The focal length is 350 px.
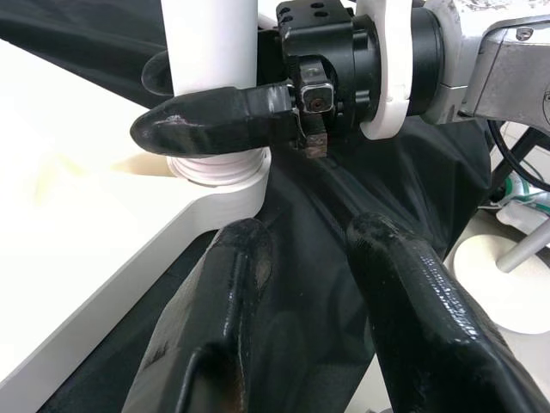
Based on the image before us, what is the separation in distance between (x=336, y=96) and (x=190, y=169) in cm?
8.6

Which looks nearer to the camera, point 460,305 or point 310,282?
point 460,305

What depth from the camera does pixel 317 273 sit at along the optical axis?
0.22 metres

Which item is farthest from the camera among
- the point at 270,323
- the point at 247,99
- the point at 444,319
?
the point at 270,323

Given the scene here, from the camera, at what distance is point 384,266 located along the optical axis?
72 millimetres

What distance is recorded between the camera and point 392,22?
0.395 feet

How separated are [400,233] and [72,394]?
16.1cm

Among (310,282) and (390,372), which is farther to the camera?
(310,282)

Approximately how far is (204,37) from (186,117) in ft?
0.10

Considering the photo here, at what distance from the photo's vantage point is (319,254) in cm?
23.1

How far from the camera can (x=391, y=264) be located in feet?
0.23

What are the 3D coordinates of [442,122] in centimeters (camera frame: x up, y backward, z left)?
(3.5, -14.6, -6.9)

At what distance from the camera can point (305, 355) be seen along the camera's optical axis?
193 millimetres

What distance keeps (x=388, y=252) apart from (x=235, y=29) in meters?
0.10

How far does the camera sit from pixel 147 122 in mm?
133

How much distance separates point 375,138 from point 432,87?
0.03 metres

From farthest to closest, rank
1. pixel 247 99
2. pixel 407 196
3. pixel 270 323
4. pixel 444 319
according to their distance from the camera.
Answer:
pixel 407 196
pixel 270 323
pixel 247 99
pixel 444 319

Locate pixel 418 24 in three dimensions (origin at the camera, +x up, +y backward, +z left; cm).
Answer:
(6.8, -13.0, -5.2)

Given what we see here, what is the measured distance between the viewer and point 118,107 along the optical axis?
0.725 ft

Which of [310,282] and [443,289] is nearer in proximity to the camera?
[443,289]

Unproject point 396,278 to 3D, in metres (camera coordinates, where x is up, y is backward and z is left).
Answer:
(-0.014, -0.067, -0.022)

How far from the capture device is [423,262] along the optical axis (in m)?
0.07

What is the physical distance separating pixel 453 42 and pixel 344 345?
0.16 metres
